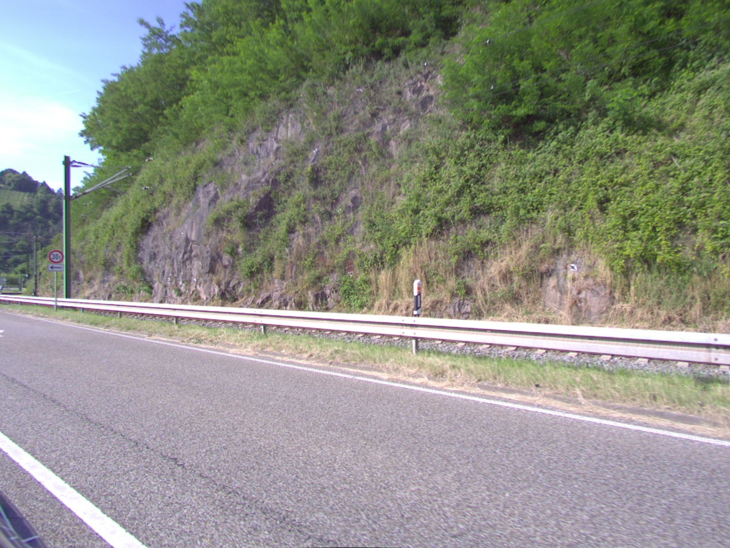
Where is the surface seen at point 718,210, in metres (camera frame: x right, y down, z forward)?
(9.09, -1.58, 11.91)

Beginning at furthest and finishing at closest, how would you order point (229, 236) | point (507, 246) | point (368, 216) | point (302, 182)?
point (229, 236) > point (302, 182) > point (368, 216) > point (507, 246)

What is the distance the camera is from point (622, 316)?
12691mm

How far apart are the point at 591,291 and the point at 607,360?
567 centimetres

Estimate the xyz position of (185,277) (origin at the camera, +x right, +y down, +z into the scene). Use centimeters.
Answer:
(-1113, 22, 2788)

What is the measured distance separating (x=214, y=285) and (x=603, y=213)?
19.3 m

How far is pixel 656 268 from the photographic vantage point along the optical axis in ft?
40.9

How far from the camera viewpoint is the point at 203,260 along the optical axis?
85.4 feet

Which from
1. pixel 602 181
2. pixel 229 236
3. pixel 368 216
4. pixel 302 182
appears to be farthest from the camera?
pixel 229 236

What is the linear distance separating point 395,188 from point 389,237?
2700 millimetres

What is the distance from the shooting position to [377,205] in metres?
19.2

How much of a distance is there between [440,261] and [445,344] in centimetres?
619

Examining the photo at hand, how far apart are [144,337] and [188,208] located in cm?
1925

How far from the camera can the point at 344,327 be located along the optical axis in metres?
8.17

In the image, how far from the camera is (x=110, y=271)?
1412 inches

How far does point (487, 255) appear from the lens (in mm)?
15893

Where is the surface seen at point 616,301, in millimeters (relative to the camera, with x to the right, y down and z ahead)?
(6993, 737, 12856)

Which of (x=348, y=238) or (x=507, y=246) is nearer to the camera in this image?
(x=507, y=246)

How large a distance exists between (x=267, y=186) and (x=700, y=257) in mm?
18314

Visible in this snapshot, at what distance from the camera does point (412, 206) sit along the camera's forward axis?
1736 centimetres

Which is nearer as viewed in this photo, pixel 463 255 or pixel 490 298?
pixel 490 298

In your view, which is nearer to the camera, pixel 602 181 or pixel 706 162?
pixel 706 162

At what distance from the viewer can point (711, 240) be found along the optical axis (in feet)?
38.4
